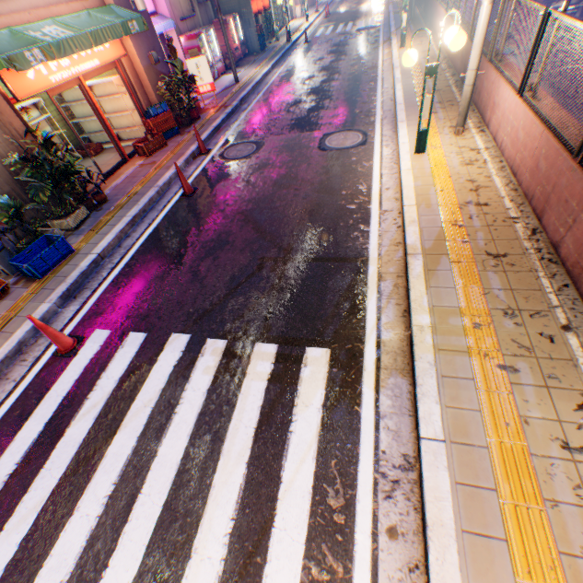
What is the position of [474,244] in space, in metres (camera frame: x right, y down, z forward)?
(2.86, -0.73, 4.60)

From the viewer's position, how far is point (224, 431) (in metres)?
3.56

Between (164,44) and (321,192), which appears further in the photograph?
(164,44)

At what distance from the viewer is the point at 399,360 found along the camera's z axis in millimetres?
3757

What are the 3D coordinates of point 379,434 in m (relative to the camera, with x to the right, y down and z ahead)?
(0.97, 1.57, 3.24)

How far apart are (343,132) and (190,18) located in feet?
40.9

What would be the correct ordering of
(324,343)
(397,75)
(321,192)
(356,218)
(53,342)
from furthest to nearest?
(397,75), (321,192), (356,218), (53,342), (324,343)

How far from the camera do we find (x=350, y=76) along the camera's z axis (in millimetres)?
12755

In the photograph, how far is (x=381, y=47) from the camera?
1538cm

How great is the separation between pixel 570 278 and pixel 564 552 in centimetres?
307

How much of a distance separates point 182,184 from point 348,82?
29.9 ft

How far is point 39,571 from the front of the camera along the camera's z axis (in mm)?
2958

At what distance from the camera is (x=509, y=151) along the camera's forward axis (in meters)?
5.70

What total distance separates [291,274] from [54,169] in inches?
246

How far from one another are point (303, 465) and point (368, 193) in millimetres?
5407

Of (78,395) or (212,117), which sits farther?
(212,117)

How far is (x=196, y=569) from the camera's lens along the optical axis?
2757 millimetres

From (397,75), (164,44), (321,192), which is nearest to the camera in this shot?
(321,192)

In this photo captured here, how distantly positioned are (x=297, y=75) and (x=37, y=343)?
1576 centimetres

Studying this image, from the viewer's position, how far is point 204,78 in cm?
1195

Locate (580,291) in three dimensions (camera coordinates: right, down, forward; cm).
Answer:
(356, 0, 363)

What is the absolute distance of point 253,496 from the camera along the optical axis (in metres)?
3.06

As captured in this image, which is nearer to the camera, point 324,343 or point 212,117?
point 324,343
